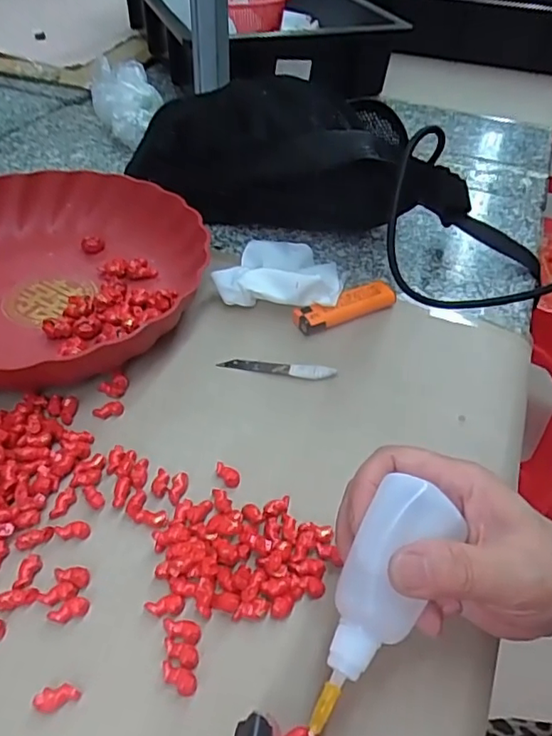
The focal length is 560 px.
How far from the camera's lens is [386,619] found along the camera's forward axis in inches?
8.38

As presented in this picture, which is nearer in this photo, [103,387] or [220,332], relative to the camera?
[103,387]

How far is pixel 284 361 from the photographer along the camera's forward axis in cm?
39.1

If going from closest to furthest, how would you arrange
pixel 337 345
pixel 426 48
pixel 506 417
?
pixel 506 417
pixel 337 345
pixel 426 48

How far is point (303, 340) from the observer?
0.409 m

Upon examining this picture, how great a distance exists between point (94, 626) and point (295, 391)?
0.186 m

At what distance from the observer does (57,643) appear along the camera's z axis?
26.0 cm

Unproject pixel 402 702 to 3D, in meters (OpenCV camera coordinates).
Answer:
(0.057, 0.150, 0.249)

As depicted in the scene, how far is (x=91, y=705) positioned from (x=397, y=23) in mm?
859

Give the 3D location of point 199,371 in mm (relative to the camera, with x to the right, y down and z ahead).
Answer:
(-54, 3, 391)

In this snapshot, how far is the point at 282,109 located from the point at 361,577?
0.390 m

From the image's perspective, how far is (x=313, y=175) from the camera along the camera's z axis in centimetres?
44.2

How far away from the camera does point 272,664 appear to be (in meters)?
0.256

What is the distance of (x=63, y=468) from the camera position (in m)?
0.318

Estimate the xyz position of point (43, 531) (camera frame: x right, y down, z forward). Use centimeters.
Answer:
(-12.3, 8.6, 29.3)

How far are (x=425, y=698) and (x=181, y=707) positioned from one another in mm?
108

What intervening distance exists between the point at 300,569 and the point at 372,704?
2.62 inches

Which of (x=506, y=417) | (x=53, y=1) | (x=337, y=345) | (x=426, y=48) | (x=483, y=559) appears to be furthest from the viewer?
(x=53, y=1)

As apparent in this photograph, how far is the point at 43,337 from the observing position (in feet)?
1.320

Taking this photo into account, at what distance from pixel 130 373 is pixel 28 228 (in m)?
0.211

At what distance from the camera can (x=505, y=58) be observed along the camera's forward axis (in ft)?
3.036

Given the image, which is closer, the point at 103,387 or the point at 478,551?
the point at 478,551

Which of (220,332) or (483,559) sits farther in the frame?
(220,332)
